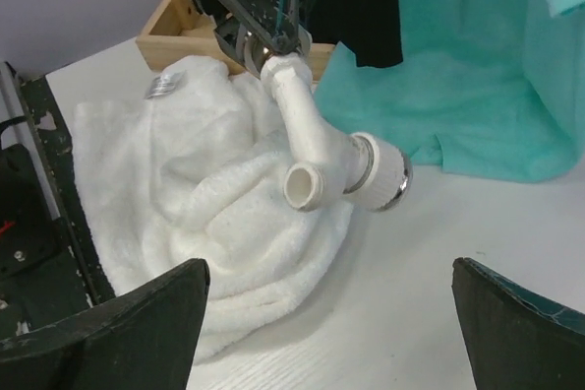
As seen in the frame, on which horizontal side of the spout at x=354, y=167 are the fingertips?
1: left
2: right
1
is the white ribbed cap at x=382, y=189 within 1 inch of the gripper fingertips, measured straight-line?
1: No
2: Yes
1
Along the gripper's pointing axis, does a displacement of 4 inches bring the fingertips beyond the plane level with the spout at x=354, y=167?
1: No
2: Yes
2
